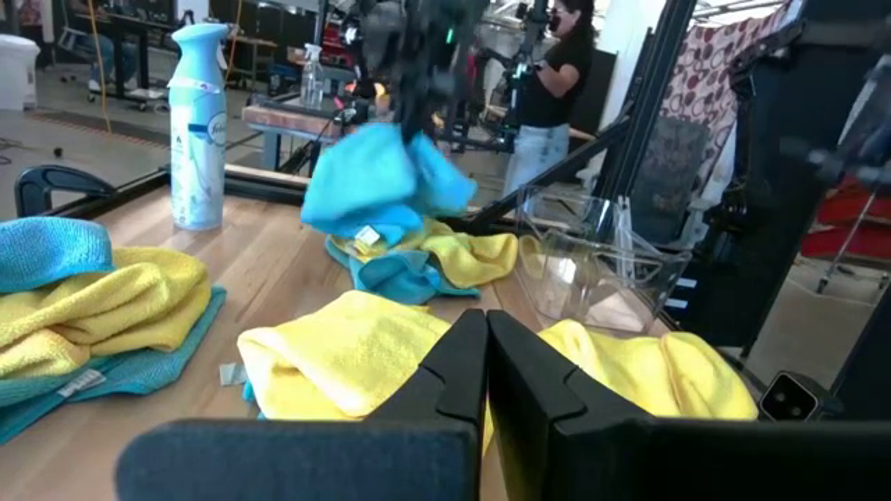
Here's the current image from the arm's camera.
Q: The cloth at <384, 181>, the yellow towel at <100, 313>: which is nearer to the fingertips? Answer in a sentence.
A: The yellow towel is closer.
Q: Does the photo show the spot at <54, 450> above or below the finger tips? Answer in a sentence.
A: In the photo, the spot at <54, 450> is below the finger tips.
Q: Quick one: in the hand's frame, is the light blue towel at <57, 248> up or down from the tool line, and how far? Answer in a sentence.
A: Move 4.9 centimeters down.
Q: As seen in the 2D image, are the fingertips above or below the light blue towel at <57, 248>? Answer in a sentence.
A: In the 2D image, the fingertips are below the light blue towel at <57, 248>.
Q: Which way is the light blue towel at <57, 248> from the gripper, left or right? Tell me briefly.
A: Left for the light blue towel at <57, 248>.
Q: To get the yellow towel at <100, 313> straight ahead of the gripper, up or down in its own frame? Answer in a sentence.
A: Move the gripper down.
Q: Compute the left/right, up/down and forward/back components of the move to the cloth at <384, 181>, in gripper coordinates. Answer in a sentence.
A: Go 8.3 centimeters left, 4.1 centimeters down and 40.8 centimeters forward.
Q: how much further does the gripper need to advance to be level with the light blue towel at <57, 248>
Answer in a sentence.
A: I'd say 20.3 centimeters.
